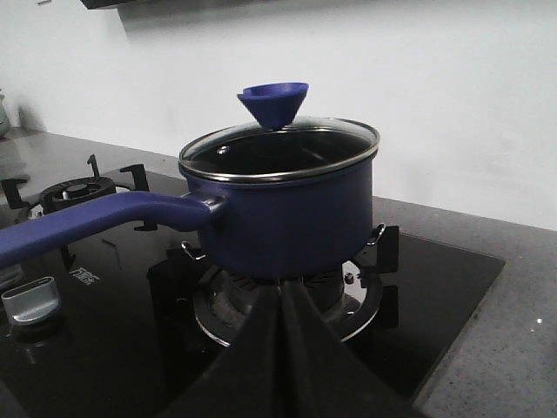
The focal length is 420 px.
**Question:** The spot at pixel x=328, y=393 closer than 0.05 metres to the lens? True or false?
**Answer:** False

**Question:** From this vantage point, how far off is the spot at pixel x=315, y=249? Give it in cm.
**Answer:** Roughly 32.0 centimetres

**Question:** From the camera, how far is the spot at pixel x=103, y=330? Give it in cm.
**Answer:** Roughly 39.7 centimetres

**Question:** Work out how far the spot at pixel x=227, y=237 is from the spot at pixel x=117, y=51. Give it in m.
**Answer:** Roughly 0.769 metres

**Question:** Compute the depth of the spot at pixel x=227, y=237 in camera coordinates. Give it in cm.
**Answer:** Roughly 31.9 centimetres

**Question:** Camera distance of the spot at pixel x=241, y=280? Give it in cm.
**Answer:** Roughly 37.8 centimetres

